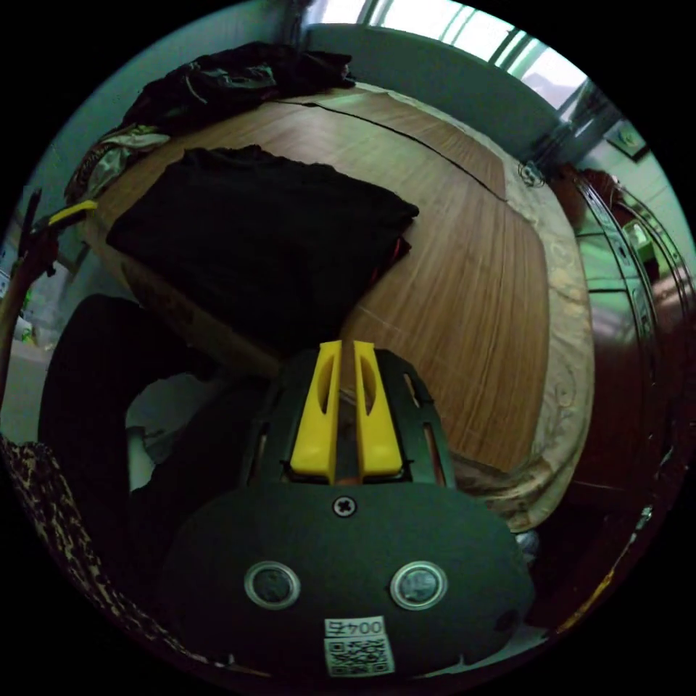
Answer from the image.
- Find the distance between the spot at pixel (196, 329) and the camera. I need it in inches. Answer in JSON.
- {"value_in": 9.3}
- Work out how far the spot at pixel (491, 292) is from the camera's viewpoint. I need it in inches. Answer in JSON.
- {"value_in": 11.9}
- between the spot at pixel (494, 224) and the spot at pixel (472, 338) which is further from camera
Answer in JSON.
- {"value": "spot at pixel (494, 224)"}
